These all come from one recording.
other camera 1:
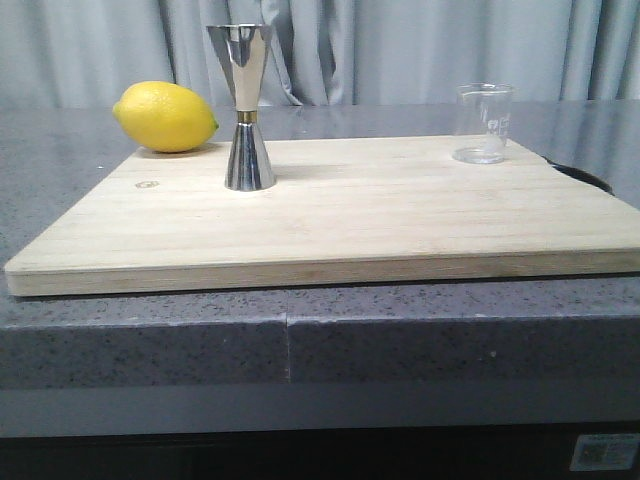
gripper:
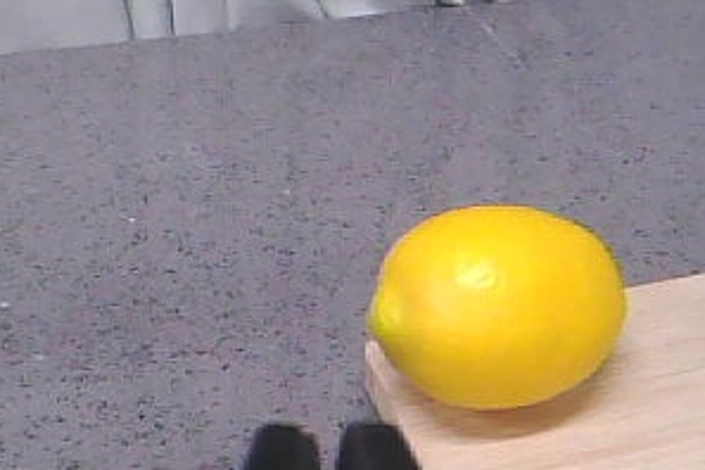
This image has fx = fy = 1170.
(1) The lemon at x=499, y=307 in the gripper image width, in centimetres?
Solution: The width of the lemon at x=499, y=307 in the gripper image is 8.1 cm.
